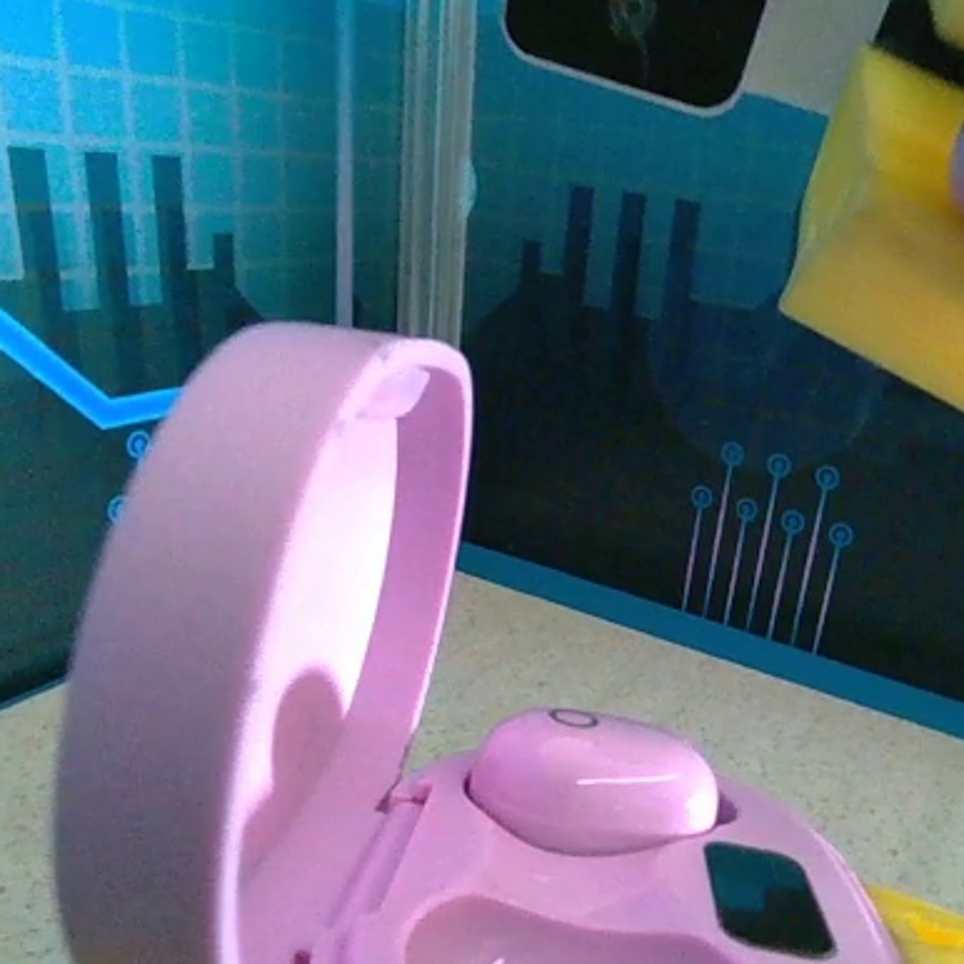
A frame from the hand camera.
Prompt: After flipping this image so top swaps with bottom, is the lid on the left or right?
Response: left

Prompt: To shift the view from the pink-purple earbud located at (x=580, y=782) toward the lid, should the camera pan left or right?
Response: left

Prompt: If the camera moved only as far as the pink-purple earbud located at (x=580, y=782) is away, would it still fall short of the lid?
Response: no

Prompt: Measuring distance in pixels from the image's bottom edge, which of the lid or the pink-purple earbud located at (x=580, y=782) is closer?
Response: the pink-purple earbud

Prompt: With fake shallow focus locked on the nearest part of the scene, which of the lid or the pink-purple earbud located at (x=580, y=782) would look softer?
Response: the pink-purple earbud

